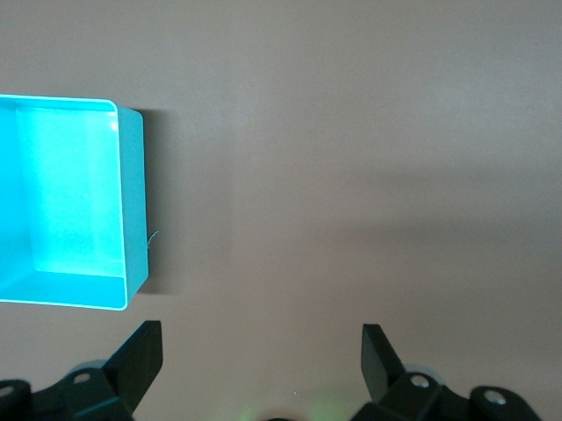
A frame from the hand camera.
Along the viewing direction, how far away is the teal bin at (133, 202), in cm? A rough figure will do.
55cm
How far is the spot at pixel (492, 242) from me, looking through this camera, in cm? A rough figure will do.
59cm
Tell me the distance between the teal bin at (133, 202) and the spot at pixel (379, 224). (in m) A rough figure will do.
0.41m
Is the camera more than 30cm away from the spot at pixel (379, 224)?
yes
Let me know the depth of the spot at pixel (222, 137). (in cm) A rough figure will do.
57cm
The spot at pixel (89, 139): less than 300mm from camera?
no
